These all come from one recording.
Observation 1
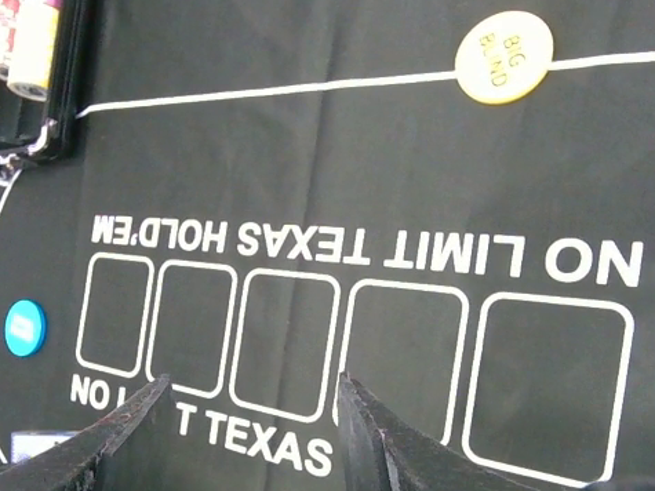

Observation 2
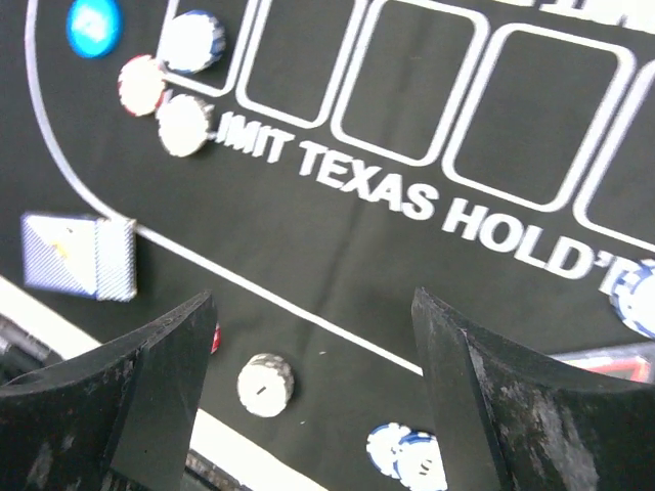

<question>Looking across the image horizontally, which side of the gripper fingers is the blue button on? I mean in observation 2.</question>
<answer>left</answer>
